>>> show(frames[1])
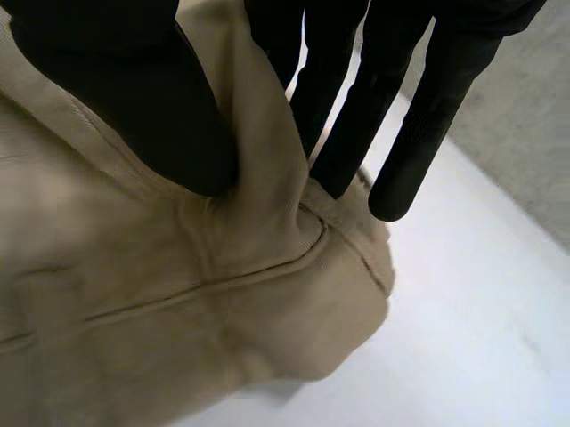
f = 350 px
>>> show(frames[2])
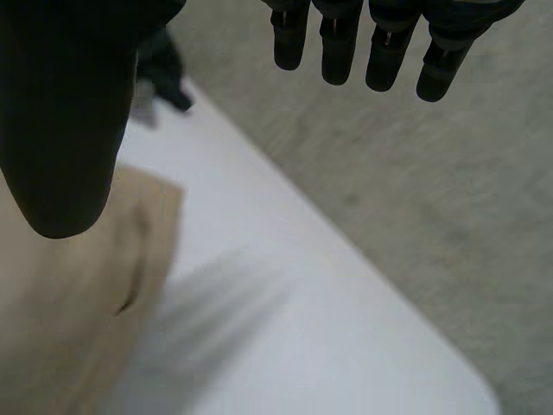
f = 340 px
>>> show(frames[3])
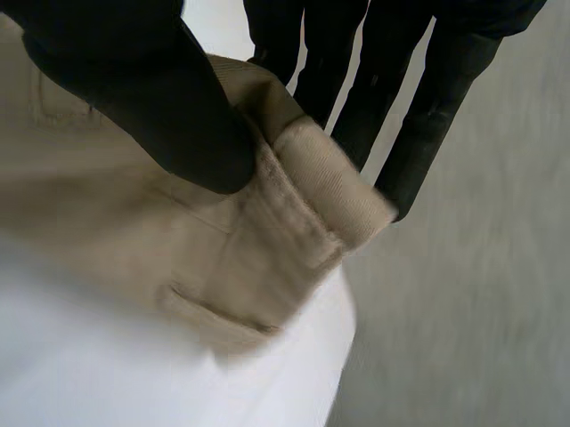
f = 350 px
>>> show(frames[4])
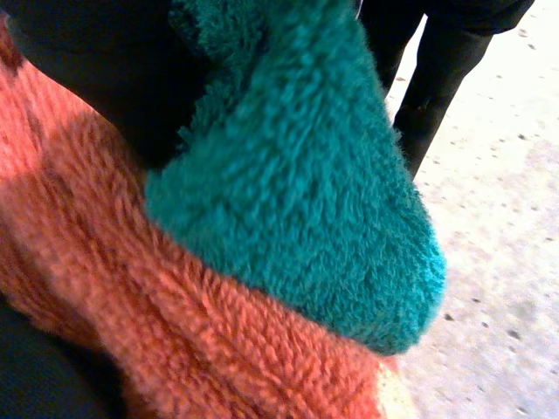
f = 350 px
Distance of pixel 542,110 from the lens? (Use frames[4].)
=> 0.463 m
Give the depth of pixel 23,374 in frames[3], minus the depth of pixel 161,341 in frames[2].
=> -0.114 m
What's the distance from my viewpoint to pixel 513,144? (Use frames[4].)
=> 0.459 m
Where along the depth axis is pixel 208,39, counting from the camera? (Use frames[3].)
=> 0.427 m
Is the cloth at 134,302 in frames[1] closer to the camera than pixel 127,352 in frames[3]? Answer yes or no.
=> Yes
